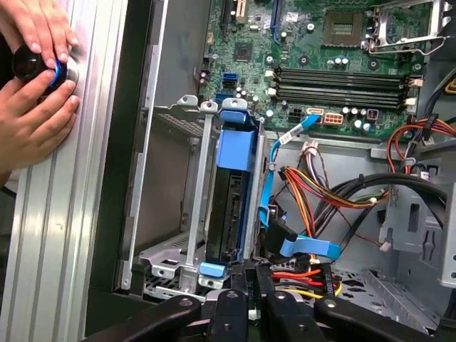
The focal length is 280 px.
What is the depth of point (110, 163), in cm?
19.4
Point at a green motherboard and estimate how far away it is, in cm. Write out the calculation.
Position in the image: (292, 62)
Edges: (203, 59), (422, 72)
Apparent size = √((422 − 203)² + (72 − 59)²) = 219 px
True size ≈ 24.2 cm
Distance from the camera = focal length × true size / apparent size = 280 × 24.2 / 219 = 30.9 cm
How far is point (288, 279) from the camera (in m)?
0.175
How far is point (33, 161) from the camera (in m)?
0.401
